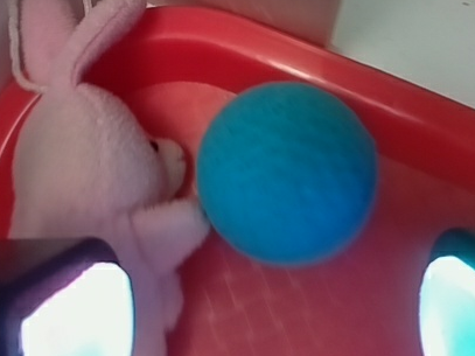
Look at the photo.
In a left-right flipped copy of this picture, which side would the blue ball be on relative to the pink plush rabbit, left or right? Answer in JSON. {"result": "left"}
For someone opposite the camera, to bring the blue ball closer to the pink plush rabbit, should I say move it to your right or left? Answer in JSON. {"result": "right"}
